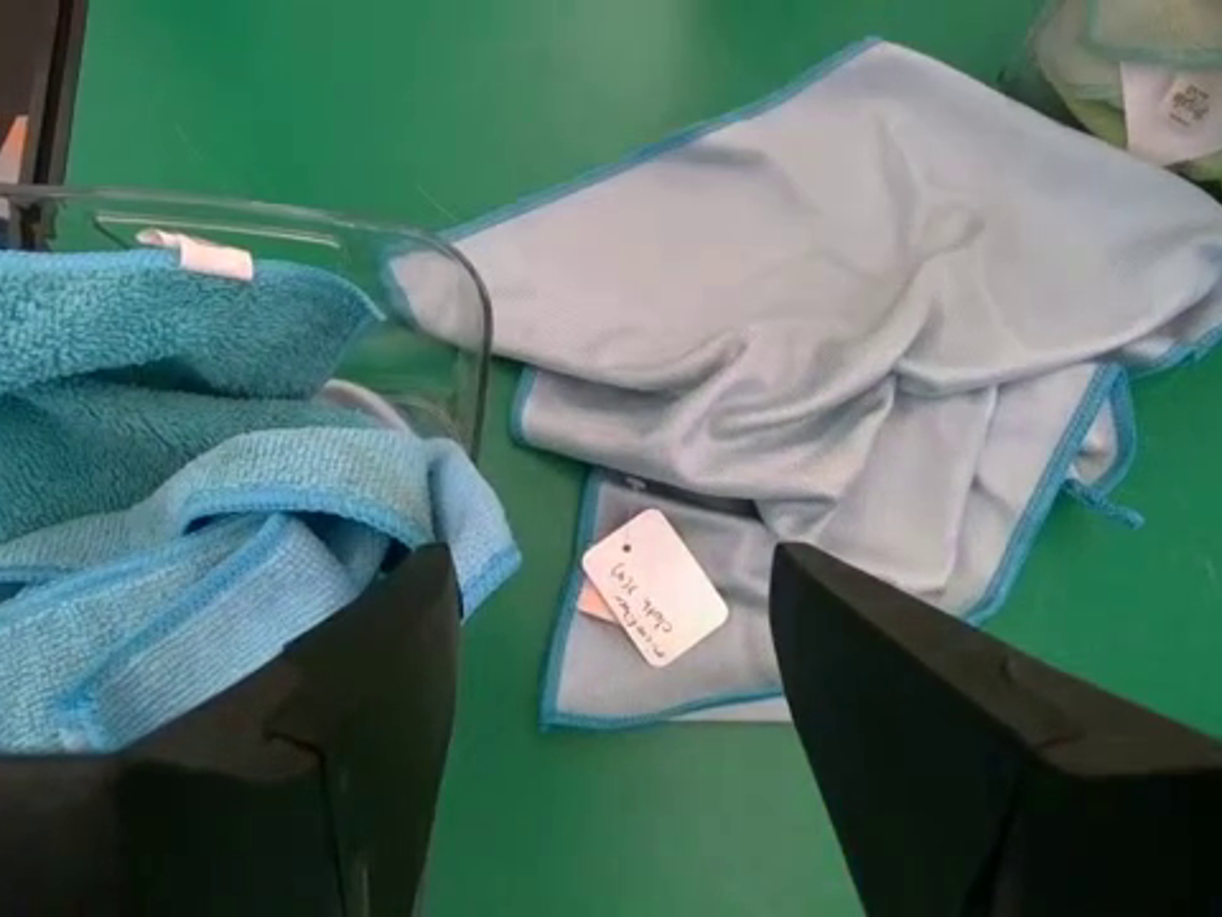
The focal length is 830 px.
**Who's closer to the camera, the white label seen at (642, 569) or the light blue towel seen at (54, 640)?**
Looking at the white label seen at (642, 569) and the light blue towel seen at (54, 640), the camera sits closer to the light blue towel.

